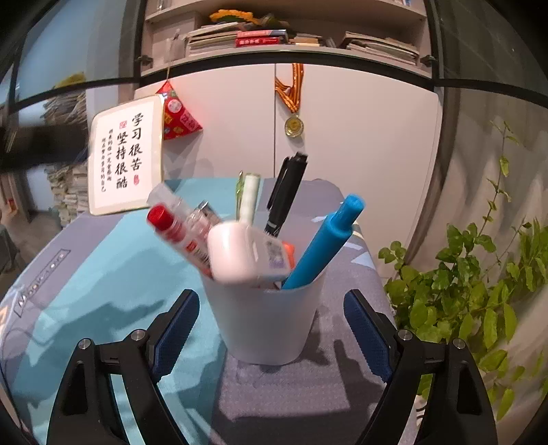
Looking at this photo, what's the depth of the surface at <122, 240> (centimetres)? 27 centimetres
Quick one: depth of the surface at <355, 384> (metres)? 0.12 metres
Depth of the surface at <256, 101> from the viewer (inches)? 20 inches
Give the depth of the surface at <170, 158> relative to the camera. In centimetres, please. 64 centimetres
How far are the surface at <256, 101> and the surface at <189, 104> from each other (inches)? 8 inches
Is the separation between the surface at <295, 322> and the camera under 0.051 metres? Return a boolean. false
